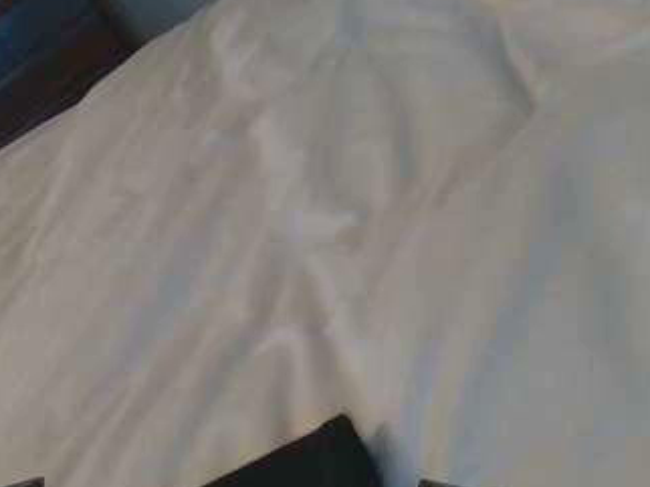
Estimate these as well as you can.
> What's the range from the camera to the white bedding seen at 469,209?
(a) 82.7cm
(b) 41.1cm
b
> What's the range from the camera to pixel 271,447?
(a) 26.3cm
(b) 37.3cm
b
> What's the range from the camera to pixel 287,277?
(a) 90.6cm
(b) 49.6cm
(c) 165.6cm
b
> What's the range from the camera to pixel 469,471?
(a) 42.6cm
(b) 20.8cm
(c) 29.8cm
c
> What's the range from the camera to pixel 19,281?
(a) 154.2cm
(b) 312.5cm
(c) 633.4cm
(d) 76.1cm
d
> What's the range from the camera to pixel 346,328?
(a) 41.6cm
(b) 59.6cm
a
